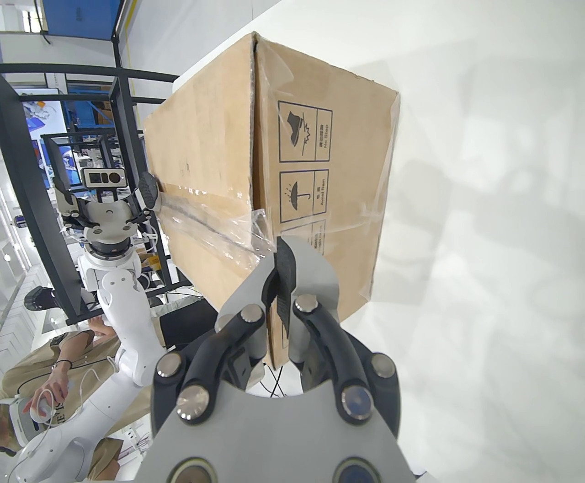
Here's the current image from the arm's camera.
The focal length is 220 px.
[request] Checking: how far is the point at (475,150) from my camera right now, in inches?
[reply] 6.6
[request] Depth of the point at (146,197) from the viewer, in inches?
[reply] 13.9
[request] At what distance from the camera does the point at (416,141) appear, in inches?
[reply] 7.9
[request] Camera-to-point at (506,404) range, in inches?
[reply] 7.7
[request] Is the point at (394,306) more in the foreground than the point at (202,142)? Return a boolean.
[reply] False
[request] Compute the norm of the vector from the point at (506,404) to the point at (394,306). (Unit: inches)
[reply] 5.4
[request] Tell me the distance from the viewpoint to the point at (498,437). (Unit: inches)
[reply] 8.1
